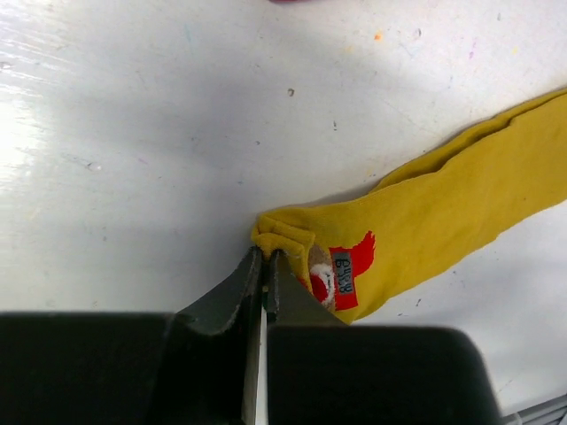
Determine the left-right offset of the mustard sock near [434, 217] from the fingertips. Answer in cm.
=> 8.7 centimeters to the right
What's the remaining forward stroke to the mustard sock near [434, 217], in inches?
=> 1.4 inches
